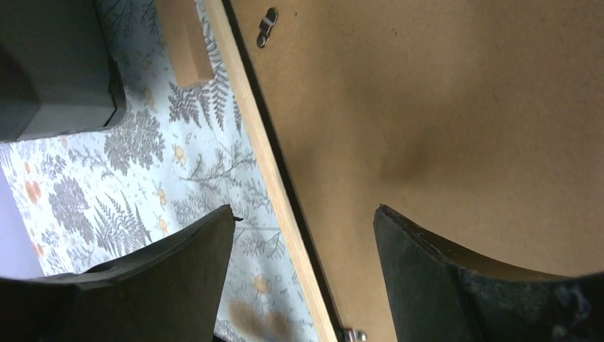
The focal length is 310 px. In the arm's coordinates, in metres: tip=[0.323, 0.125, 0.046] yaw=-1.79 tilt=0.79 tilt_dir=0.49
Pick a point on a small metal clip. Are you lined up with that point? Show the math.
Small metal clip: pixel (269, 21)
Spot straight below the gripper: (338, 190)
Gap right in the picture ≈ -0.043 m
Gap up in the picture ≈ 0.092 m
Picture right, in the arm's axes = (cos(yaw), sin(yaw)) = (cos(-1.79), sin(-1.79)) = (-0.217, -0.976)
Picture up, in the arm's axes = (-sin(yaw), cos(yaw)) = (0.976, -0.217)
Move = gap right × picture right + gap up × picture up = -0.043 × (-0.217, -0.976) + 0.092 × (0.976, -0.217) = (0.099, 0.022) m
Goal = tip + move = (0.323, 0.125) + (0.099, 0.022) = (0.422, 0.147) m
Distance to move = √(0.099² + 0.022²) = 0.101 m
Lined up (within 0.02 m)? 0.101 ≥ 0.02, so no
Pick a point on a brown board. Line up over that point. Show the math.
Brown board: pixel (434, 96)
Spot straight below the gripper: (338, 190)
Gap right in the picture ≈ 0.047 m
Gap up in the picture ≈ 0.054 m
Picture right, in the arm's axes = (cos(yaw), sin(yaw)) = (cos(-1.79), sin(-1.79)) = (-0.217, -0.976)
Picture up, in the arm's axes = (-sin(yaw), cos(yaw)) = (0.976, -0.217)
Move = gap right × picture right + gap up × picture up = 0.047 × (-0.217, -0.976) + 0.054 × (0.976, -0.217) = (0.043, -0.058) m
Goal = tip + move = (0.323, 0.125) + (0.043, -0.058) = (0.366, 0.067) m
Distance to move = √(0.043² + (-0.058)²) = 0.072 m
Lined up to begin with (within 0.02 m)? 0.072 ≥ 0.02, so no
